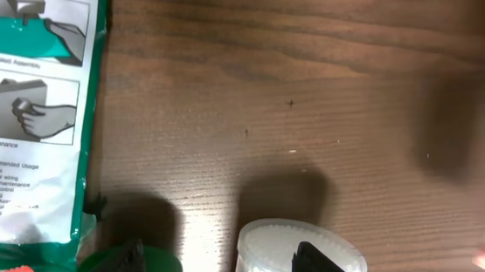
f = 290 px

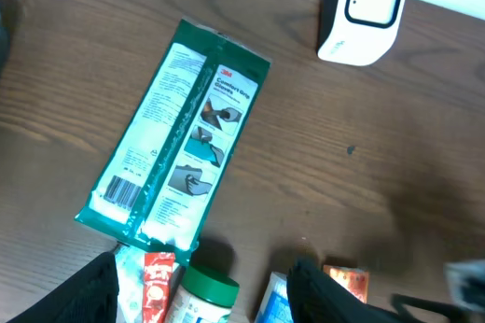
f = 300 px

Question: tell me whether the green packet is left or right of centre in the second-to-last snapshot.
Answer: left

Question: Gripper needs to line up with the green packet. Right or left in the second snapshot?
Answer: left

